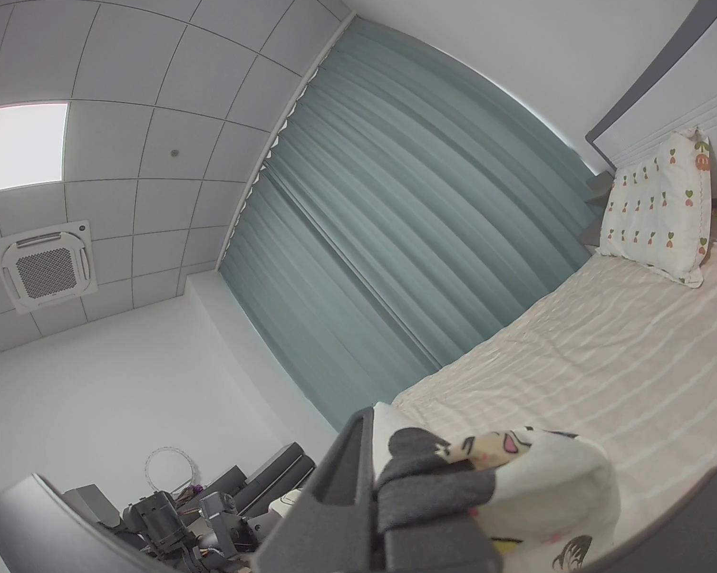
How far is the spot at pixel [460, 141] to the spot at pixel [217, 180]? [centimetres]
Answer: 215.2
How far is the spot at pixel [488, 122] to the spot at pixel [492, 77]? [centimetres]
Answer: 29.6
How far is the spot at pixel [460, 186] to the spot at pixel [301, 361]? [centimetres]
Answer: 231.0
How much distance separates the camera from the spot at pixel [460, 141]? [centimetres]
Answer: 137.5
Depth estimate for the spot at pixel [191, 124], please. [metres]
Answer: 1.467
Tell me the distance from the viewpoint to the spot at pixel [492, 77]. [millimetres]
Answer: 1082
